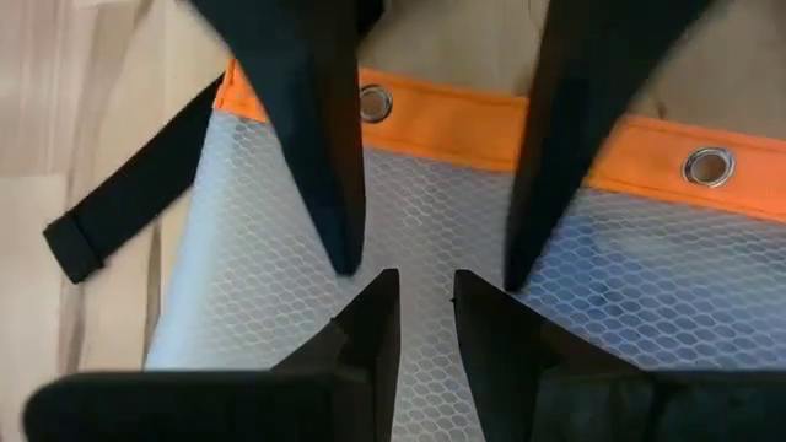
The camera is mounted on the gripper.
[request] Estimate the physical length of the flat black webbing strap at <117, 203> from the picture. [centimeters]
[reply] 8.0
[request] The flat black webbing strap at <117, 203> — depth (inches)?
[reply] 6.3
